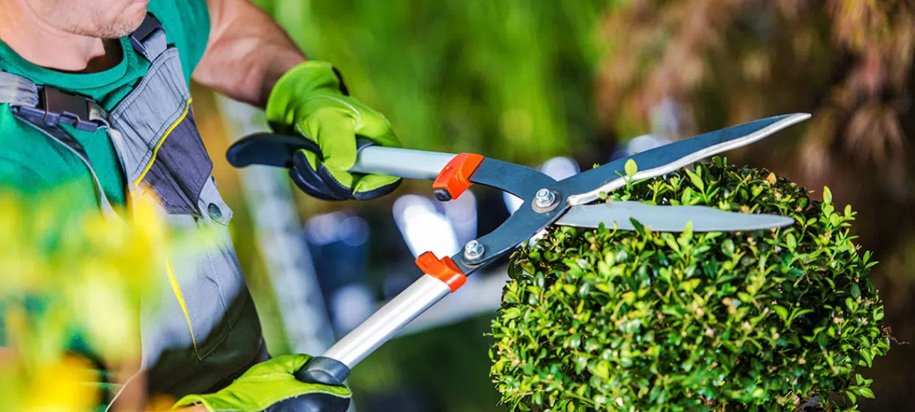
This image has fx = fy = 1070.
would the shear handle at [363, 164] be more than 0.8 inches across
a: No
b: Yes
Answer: b
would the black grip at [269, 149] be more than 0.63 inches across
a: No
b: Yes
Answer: b
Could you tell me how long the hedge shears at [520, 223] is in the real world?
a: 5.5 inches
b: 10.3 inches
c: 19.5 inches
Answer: c
